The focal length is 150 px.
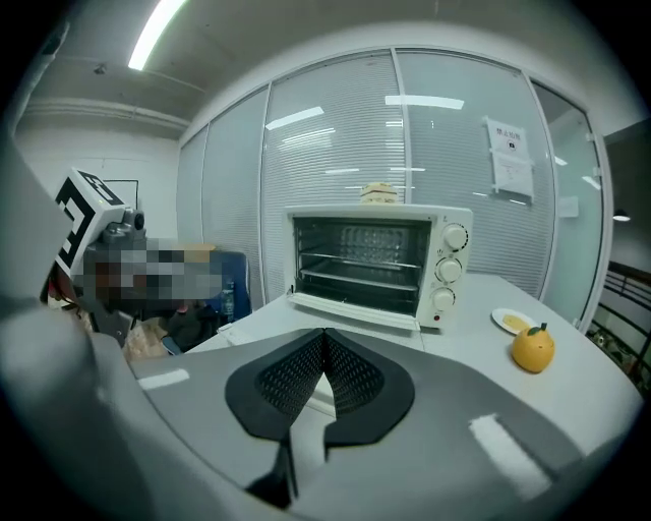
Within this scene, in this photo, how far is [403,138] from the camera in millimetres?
689

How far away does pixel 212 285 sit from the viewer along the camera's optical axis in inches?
30.45

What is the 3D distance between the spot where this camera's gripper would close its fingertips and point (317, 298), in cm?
28.9

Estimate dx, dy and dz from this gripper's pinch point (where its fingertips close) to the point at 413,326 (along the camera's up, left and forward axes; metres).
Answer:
(-0.087, -0.182, 0.161)

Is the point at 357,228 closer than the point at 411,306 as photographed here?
No

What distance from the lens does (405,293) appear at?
0.344m

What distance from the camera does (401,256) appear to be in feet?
1.623

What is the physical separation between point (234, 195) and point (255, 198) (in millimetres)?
304

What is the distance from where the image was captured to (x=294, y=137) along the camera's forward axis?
0.934 meters

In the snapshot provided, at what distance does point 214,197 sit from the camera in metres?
1.382

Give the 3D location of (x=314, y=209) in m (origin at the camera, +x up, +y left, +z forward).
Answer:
(0.105, 0.025, 0.333)

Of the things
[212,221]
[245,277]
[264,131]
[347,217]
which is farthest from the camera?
[212,221]

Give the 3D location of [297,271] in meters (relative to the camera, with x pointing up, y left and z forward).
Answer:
(-0.041, 0.077, 0.408)

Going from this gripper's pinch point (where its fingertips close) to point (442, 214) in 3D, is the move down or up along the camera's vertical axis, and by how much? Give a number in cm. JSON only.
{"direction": "up", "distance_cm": 12.8}

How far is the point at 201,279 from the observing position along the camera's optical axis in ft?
2.601

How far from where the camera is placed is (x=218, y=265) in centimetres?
78.1

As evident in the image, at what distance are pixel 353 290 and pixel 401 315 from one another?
0.149 meters

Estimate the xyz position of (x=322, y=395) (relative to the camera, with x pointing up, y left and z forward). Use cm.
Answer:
(-17.4, 0.4, 15.3)

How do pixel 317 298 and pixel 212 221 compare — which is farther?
pixel 212 221

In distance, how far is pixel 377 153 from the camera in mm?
762

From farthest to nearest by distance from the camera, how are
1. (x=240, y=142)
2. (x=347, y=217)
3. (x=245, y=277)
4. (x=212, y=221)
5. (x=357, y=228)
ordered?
(x=212, y=221) > (x=240, y=142) > (x=245, y=277) > (x=357, y=228) > (x=347, y=217)

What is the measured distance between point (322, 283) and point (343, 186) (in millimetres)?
674

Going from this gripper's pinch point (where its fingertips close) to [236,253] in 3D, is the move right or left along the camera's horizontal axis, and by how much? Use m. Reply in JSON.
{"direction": "left", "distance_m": 0.497}

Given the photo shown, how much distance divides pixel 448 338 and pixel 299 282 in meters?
0.383

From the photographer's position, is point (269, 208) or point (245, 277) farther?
point (269, 208)

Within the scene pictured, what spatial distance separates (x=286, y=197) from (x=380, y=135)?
2.421 ft

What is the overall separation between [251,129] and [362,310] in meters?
1.632
